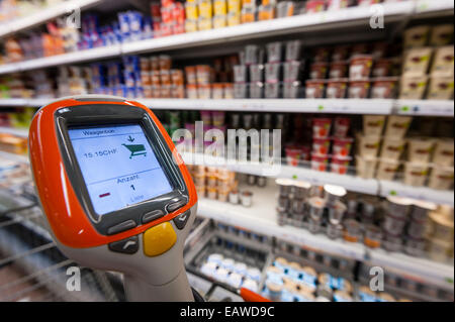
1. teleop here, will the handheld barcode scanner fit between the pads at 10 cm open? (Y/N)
Y.
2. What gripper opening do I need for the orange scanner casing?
7 cm.
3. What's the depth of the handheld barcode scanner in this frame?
14 cm.
